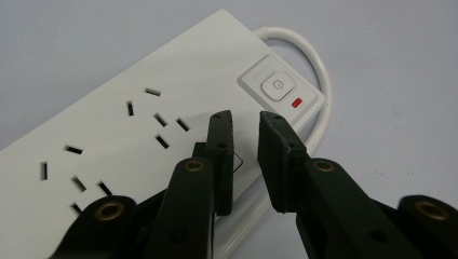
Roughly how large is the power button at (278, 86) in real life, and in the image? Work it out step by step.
Physical span ≈ 1.4 cm
Edge pixels: (268, 76), (287, 94)
Span in pixels = √((287 − 268)² + (94 − 76)²) = 26 px
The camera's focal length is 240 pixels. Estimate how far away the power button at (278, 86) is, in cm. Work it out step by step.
Depth = focal length × physical span / span in pixels = 240 × 1.4 / 26 = 12.9 cm
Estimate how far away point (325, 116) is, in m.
0.147
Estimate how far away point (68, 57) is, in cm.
14.6
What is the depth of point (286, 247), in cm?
12.3
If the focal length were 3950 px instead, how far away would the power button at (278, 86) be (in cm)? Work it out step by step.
Depth = focal length × physical span / span in pixels = 3950 × 1.4 / 26 = 212.7 cm
